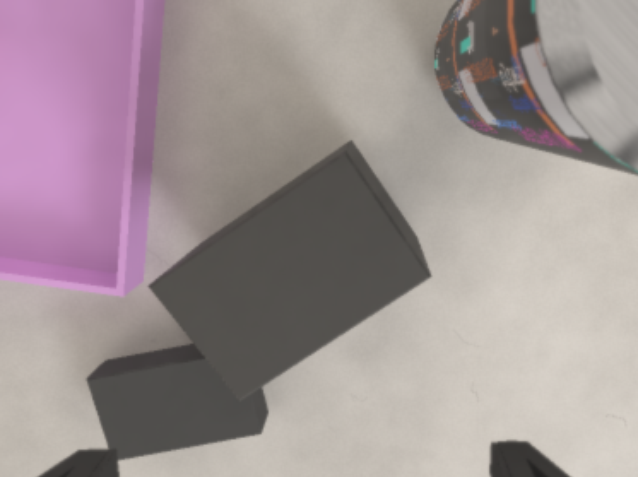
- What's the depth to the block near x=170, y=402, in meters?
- It's roughly 0.217 m from the lens.
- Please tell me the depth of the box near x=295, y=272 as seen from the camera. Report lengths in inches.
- 6.5 in, roughly.
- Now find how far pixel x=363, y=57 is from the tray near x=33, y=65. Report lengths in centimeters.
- It comes to 10.8 cm.
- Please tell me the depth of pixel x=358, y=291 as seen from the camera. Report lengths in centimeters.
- 16.5 cm or so.
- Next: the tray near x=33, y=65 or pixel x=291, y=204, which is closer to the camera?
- Pixel x=291, y=204.
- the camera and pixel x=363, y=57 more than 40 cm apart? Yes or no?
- No.
